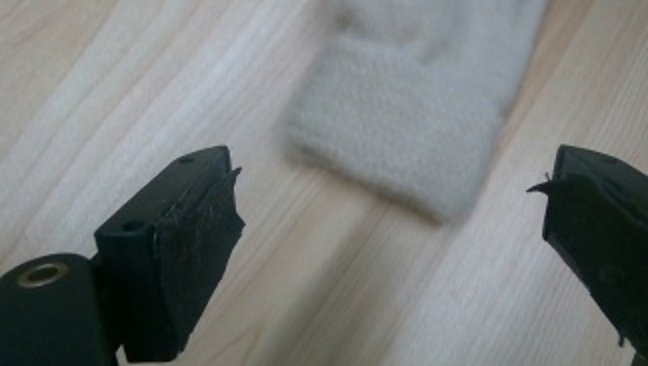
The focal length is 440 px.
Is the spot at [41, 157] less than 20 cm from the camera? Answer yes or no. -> yes
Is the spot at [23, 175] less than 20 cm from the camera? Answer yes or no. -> yes
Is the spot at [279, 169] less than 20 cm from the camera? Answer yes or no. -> yes
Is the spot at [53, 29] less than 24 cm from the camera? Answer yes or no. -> yes
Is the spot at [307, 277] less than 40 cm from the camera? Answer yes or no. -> yes
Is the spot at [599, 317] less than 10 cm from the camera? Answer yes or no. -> no
